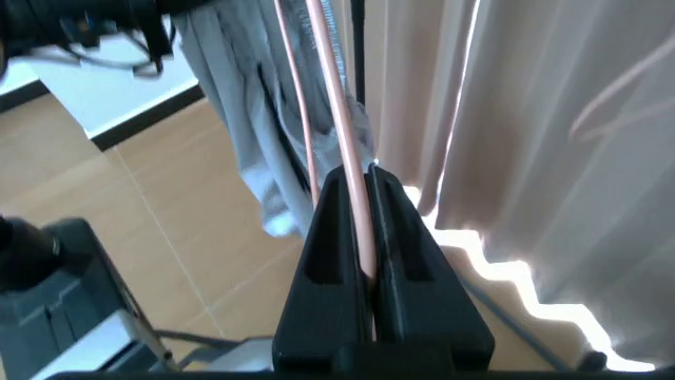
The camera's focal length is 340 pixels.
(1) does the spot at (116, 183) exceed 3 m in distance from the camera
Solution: Nope
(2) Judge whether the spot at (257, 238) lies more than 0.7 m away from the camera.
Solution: Yep
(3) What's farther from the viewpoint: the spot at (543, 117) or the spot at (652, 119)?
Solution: The spot at (543, 117) is further.
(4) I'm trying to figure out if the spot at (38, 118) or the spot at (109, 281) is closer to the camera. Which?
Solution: The spot at (109, 281), by the look of it.
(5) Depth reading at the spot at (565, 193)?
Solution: Approximately 0.712 m.
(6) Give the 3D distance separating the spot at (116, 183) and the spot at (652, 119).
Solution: ~1.829 m
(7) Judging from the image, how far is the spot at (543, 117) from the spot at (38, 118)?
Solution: That's roughly 2.536 m.
